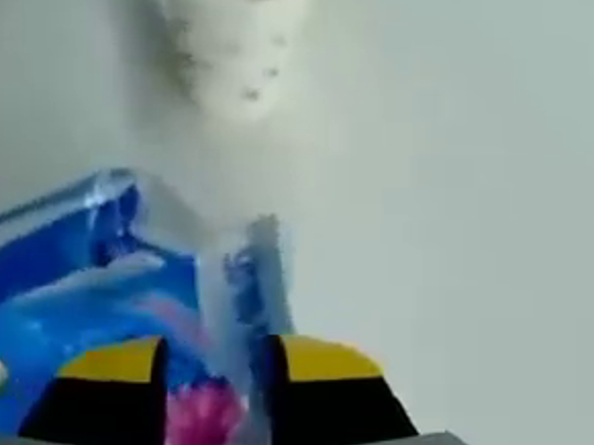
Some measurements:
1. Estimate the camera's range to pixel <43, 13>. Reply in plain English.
Its depth is about 215 millimeters.
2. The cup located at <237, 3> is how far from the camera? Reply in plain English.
Looks like 129 millimeters.
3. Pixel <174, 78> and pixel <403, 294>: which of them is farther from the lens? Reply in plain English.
Looks like pixel <174, 78>.
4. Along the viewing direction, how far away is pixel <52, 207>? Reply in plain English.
167 millimeters or so.
